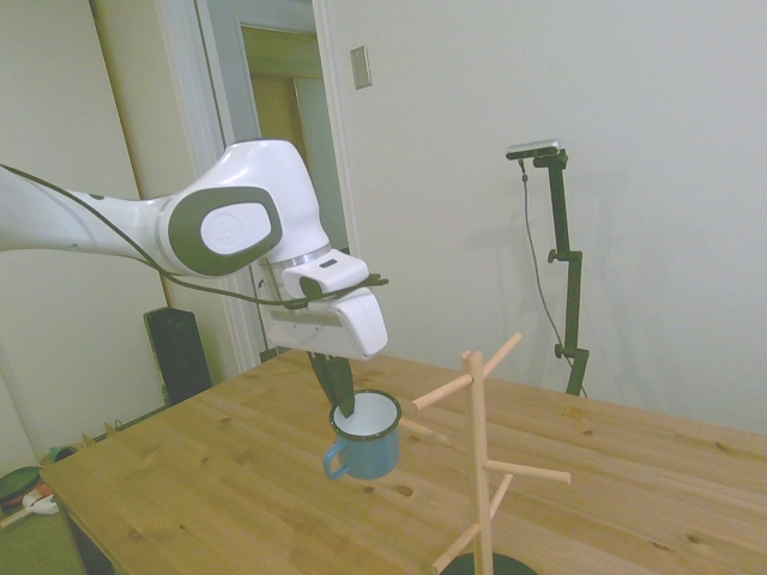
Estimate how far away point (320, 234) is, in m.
0.531
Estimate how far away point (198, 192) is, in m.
0.443
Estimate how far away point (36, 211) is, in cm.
44.3
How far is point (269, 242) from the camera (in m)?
0.478
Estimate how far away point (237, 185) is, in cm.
46.4
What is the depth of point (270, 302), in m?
0.600
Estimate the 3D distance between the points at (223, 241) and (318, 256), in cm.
11.0
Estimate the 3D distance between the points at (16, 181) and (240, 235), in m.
0.194
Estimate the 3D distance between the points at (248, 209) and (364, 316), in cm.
16.0
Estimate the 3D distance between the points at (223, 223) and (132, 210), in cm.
14.1
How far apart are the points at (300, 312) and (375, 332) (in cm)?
11.0
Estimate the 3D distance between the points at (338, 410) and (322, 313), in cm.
14.5
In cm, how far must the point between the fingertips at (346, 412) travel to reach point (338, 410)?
1.3
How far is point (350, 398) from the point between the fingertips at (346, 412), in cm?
2.5
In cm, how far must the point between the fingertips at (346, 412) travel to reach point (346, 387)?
4.2
